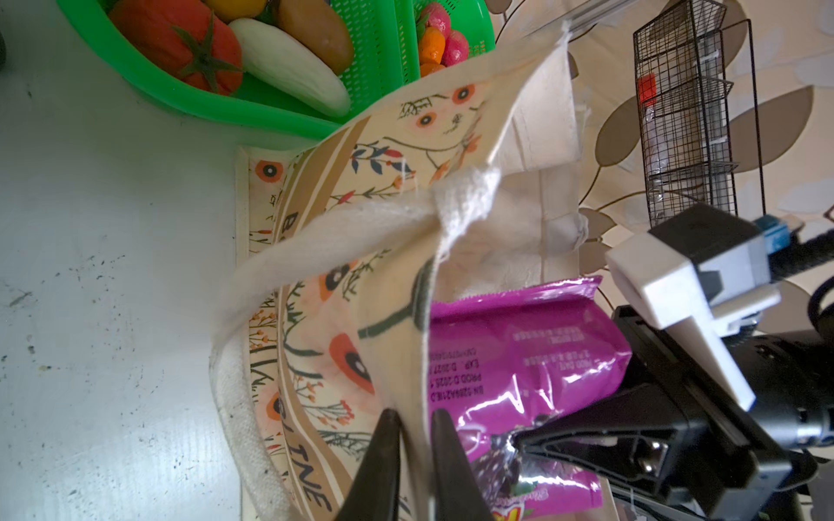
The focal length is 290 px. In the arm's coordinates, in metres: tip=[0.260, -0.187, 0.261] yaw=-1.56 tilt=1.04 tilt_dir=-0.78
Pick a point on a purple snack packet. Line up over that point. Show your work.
Purple snack packet: at (531, 353)
Spot straight below the gripper: (187, 361)
Gap right in the image ≈ 0.073 m
Gap up in the image ≈ 0.016 m
Image right, in the arm's axes = (cos(yaw), sin(yaw)) = (cos(-1.56), sin(-1.56)) = (0.011, -1.000)
Image up, in the arm's axes = (-sin(yaw), cos(yaw)) = (1.000, 0.011)
Move = gap right * image right + gap up * image up = 0.073 * (0.011, -1.000) + 0.016 * (1.000, 0.011) = (0.017, -0.073) m
New position = tip + move = (0.260, -0.187) + (0.017, -0.073) = (0.277, -0.260) m
Length of the move = sqrt(0.017^2 + (-0.073)^2) = 0.075 m
Lined up to begin with (within 0.02 m)? 0.075 >= 0.02, so no
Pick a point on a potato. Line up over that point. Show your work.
Potato: at (308, 20)
Spot straight below the gripper: (187, 361)
Gap right in the image ≈ 0.046 m
Gap up in the image ≈ 0.311 m
Image right, in the arm's axes = (cos(yaw), sin(yaw)) = (cos(-1.56), sin(-1.56)) = (0.011, -1.000)
Image up, in the arm's axes = (-sin(yaw), cos(yaw)) = (1.000, 0.011)
Move = gap right * image right + gap up * image up = 0.046 * (0.011, -1.000) + 0.311 * (1.000, 0.011) = (0.312, -0.043) m
New position = tip + move = (0.260, -0.187) + (0.312, -0.043) = (0.572, -0.230) m
Length of the move = sqrt(0.312^2 + (-0.043)^2) = 0.315 m
Lined up to begin with (within 0.02 m)? 0.315 >= 0.02, so no
